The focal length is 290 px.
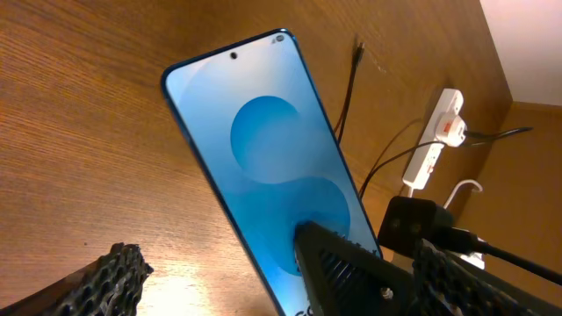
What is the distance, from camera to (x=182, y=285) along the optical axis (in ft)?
1.07

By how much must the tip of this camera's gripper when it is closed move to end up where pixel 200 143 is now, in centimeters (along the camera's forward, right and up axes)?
(3.7, -3.7, 4.1)

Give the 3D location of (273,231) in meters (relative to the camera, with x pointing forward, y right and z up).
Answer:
(0.150, -0.004, -0.038)

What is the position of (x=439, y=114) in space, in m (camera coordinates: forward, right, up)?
(0.552, 0.307, 0.086)

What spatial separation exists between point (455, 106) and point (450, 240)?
45.9 centimetres

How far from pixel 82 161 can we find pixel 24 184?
0.134ft

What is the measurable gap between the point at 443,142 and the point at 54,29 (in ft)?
1.93

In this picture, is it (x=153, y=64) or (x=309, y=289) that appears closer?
(x=309, y=289)

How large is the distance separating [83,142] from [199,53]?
124 millimetres

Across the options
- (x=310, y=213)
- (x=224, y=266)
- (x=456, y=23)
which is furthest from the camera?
(x=456, y=23)

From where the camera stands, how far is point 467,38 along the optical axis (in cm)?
56.2

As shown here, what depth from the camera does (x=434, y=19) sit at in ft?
1.56

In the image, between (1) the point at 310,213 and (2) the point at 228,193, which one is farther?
(1) the point at 310,213

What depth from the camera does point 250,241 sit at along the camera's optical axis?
14.4 cm

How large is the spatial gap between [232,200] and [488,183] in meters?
0.94

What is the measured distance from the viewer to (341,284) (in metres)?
0.16

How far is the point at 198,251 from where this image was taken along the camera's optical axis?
0.33 metres

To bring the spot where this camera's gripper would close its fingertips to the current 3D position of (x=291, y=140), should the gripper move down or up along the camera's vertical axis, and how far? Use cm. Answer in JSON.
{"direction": "up", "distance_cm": 4.4}

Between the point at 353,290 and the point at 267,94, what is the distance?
0.381ft

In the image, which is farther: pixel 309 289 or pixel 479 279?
pixel 309 289

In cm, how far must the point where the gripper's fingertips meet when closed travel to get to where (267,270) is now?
5.9

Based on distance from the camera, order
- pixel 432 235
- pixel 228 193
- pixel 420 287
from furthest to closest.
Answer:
pixel 432 235 → pixel 228 193 → pixel 420 287

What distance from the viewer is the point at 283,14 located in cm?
30.3

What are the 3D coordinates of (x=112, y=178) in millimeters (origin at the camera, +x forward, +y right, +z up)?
(249, -148, -18)

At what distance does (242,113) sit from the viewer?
0.14m

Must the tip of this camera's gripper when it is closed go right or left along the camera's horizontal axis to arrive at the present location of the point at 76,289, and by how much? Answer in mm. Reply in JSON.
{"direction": "left", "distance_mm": 46}

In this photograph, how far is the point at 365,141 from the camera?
0.46 m
